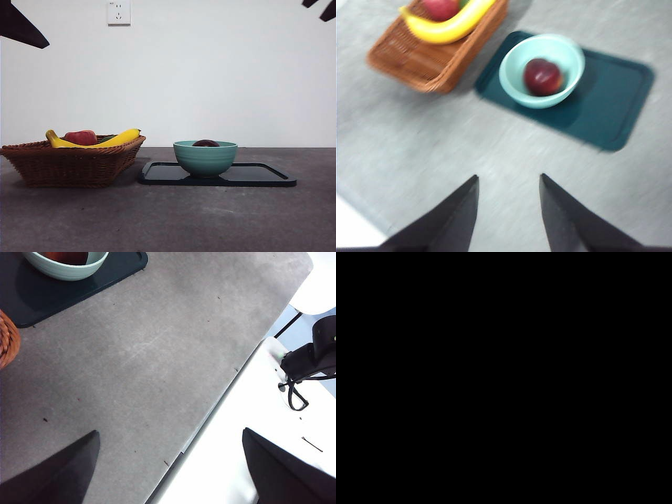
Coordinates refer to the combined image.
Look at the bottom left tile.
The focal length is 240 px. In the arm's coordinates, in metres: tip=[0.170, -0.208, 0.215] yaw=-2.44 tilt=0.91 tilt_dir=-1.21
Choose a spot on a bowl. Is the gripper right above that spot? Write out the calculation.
Bowl: at (68, 268)
Going straight down, the gripper lands at: (108, 473)
Gap right in the image ≈ -0.089 m
Gap up in the image ≈ 0.227 m
Image right, in the arm's axes = (cos(yaw), sin(yaw)) = (cos(-2.44), sin(-2.44)) = (-0.764, -0.645)
Image up, in the arm's axes = (-sin(yaw), cos(yaw)) = (0.645, -0.764)
Move = gap right × image right + gap up × image up = -0.089 × (-0.764, -0.645) + 0.227 × (0.645, -0.764) = (0.214, -0.116) m
New position = tip + move = (0.170, -0.208) + (0.214, -0.116) = (0.384, -0.324) m
Distance to move = √(0.214² + (-0.116)²) = 0.243 m
Lined up (within 0.02 m)? 0.243 ≥ 0.02, so no
